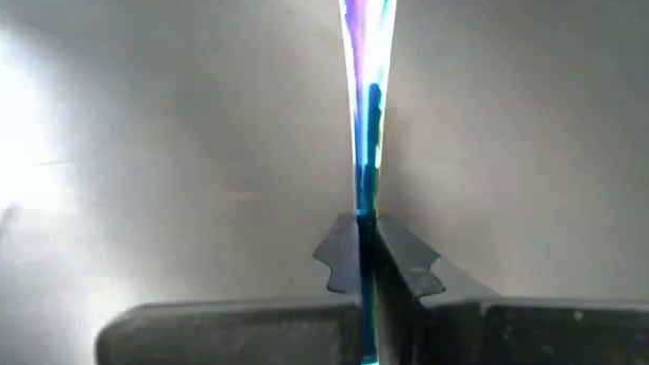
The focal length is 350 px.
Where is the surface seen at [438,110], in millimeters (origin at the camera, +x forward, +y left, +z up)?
(191, -64, 40)

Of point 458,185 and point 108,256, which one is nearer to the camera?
point 458,185

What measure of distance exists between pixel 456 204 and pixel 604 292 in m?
0.085

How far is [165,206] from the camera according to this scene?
21.9 cm

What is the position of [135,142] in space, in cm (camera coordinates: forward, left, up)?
(22.5, 12.4, 2.6)

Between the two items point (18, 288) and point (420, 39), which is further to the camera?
point (18, 288)

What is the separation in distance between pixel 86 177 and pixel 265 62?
0.144 meters

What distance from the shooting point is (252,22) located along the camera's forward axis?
8.43 inches

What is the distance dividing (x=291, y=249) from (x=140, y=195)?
0.350ft

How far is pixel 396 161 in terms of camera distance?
194 millimetres

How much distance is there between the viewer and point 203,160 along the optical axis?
0.216m

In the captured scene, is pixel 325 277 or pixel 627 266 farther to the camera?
pixel 627 266

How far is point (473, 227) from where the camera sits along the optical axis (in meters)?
0.184

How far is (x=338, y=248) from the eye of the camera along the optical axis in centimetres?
7.9

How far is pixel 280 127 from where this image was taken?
0.681 ft

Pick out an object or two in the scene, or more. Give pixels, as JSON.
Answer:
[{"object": "teal-handled spoon", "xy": [368, 105]}]

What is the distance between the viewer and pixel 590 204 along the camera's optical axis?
17.4 centimetres

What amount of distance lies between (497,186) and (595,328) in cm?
16.3
